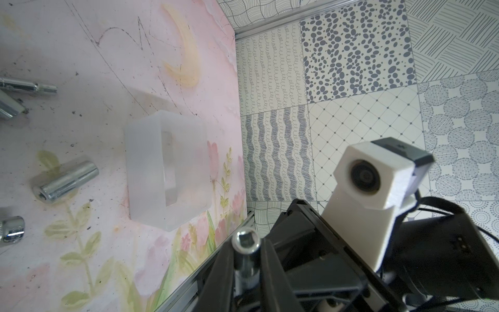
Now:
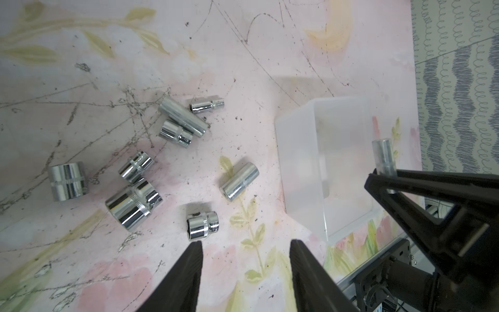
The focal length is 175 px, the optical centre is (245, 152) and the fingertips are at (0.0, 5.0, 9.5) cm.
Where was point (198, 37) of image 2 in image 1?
[25, 10]
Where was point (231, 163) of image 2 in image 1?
[59, 160]
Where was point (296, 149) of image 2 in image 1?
[145, 156]
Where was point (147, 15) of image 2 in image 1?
out of view
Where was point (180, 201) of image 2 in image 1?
out of view
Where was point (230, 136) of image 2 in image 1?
[60, 129]
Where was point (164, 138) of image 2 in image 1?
out of view
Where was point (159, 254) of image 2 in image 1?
out of view
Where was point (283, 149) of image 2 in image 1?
[132, 154]
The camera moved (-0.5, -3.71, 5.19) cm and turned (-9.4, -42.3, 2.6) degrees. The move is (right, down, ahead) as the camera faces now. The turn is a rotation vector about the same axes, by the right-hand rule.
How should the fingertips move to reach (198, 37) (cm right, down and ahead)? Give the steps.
Same point in image 1: (25, 10)
Lens distortion: small
Corrected for the turn = (25, 10) rotated by (9.4, 42.3, -2.6) degrees = (204, 34)
Parallax in x = 204 - 198 = 6 px, too small to triangulate
Estimated depth ≈ 19.4 cm
Right of the camera ≈ -5.2 cm
Down from the camera ≈ -11.9 cm
From the fingertips = (right, down, depth) - fingertips = (-5.2, -11.9, 19.4) - (0.0, 5.0, 9.5) = (-5.2, -16.9, 9.9) cm
Between the fingers? no
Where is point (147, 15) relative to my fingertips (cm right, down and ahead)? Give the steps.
Same point in image 1: out of view, so can't triangulate
Estimated depth ≈ 17.1 cm
Right of the camera ≈ -9.6 cm
Down from the camera ≈ -12.5 cm
From the fingertips = (right, down, depth) - fingertips = (-9.6, -12.5, 17.1) - (0.0, 5.0, 9.5) = (-9.6, -17.5, 7.6) cm
Between the fingers? no
